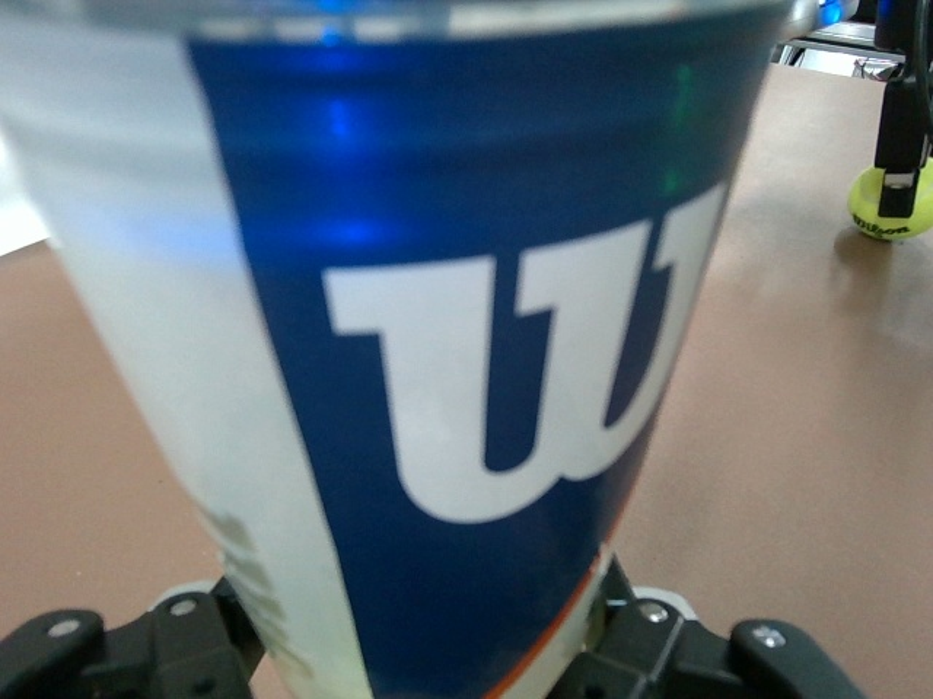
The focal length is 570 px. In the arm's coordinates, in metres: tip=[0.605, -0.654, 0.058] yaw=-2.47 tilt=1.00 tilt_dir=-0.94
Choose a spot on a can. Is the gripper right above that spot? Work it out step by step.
Can: at (387, 246)
Spot straight below the gripper: (434, 656)
Error right in the image ≈ -0.006 m
Error up in the image ≈ -0.036 m, after correcting for the viewing angle (in raw pixels, the point is above the landing spot)
Image right, in the arm's axes = (cos(yaw), sin(yaw)) = (cos(-2.47), sin(-2.47)) = (-0.783, -0.622)
Image up, in the arm's axes = (-sin(yaw), cos(yaw)) = (0.622, -0.783)
Move = error right × image right + error up × image up = -0.006 × (-0.783, -0.622) + (-0.036) × (0.622, -0.783) = (-0.018, 0.032) m
Target = tip + move = (0.605, -0.654) + (-0.018, 0.032) = (0.587, -0.622) m
Length of the move = √((-0.018)² + 0.032²) = 0.037 m
Lined up (within 0.02 m)? 0.037 ≥ 0.02, so no
